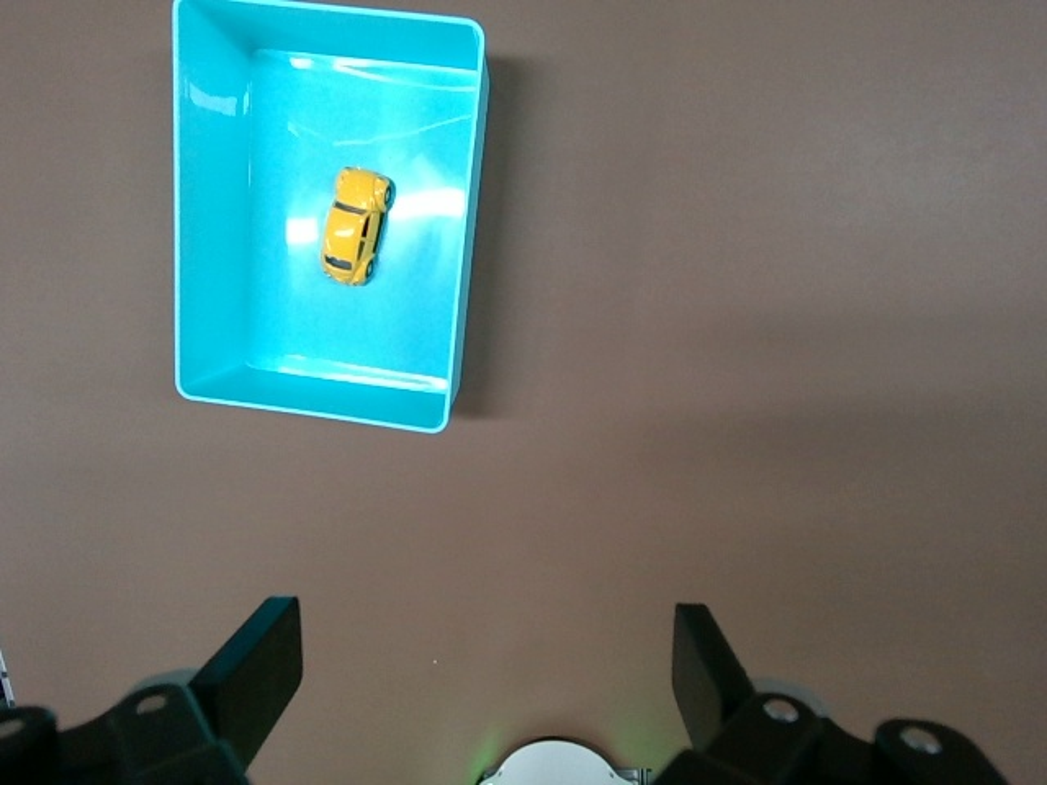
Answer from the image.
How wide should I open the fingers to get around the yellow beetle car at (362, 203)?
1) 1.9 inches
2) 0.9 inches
1)
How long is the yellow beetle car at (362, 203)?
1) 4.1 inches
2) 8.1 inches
1)
